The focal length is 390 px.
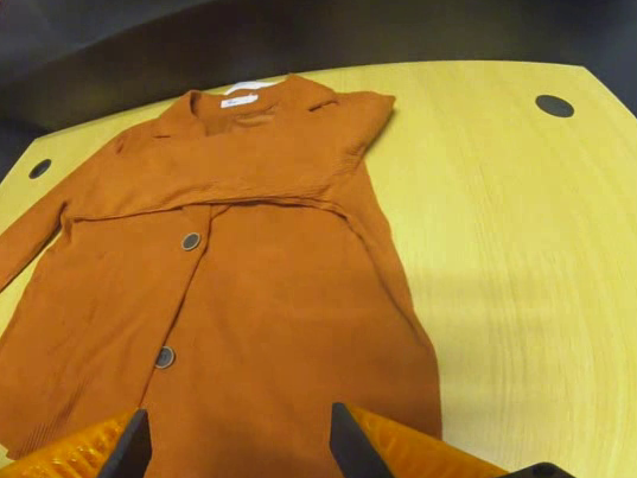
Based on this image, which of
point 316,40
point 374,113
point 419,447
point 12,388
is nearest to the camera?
point 419,447

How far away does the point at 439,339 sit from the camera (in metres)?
0.266

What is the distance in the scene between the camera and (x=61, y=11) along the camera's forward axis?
1.214ft

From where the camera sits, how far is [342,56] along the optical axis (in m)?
0.539

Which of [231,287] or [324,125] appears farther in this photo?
[324,125]

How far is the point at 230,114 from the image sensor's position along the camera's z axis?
0.519m

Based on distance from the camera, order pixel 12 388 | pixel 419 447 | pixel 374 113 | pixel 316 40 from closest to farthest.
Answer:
pixel 419 447, pixel 12 388, pixel 374 113, pixel 316 40

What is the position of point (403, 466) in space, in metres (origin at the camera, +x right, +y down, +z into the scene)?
(0.030, 0.077, 0.095)

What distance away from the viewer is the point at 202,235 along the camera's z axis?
357 mm

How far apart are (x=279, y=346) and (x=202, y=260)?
12.5cm

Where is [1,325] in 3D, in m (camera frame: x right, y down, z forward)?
(-0.378, 0.121, 0.332)

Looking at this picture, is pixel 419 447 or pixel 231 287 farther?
pixel 231 287

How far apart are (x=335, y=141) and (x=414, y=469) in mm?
367

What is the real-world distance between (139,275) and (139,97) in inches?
17.83

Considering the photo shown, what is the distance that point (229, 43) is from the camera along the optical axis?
0.499m

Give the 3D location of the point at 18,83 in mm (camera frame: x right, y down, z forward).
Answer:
(-534, -345, 486)

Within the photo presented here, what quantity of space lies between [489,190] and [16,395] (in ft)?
1.727

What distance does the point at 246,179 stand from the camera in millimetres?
390

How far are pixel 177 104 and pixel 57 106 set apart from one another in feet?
0.983

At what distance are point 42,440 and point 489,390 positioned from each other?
0.372 metres

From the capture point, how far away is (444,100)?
46.0 centimetres

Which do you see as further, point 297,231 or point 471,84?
point 471,84

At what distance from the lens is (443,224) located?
1.092ft
